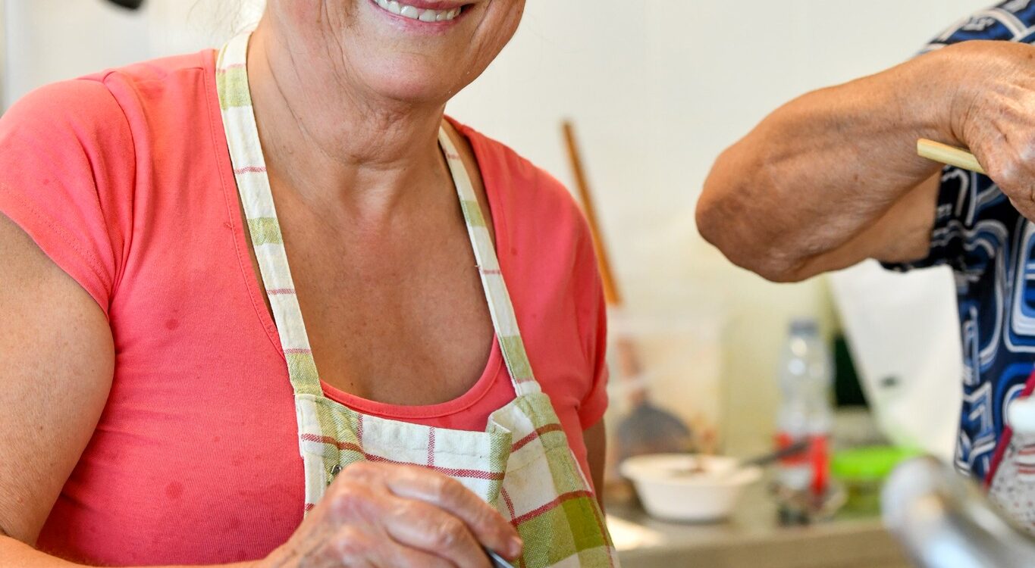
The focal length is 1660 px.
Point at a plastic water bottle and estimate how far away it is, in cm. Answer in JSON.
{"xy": [804, 421], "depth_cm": 189.5}
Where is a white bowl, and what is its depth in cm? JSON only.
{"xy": [688, 485], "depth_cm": 171.7}
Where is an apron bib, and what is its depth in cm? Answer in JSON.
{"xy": [349, 435], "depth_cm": 111.5}
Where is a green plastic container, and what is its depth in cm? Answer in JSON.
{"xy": [867, 474], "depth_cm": 187.4}
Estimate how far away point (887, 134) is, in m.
1.237
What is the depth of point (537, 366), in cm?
123.3
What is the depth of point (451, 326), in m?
1.220
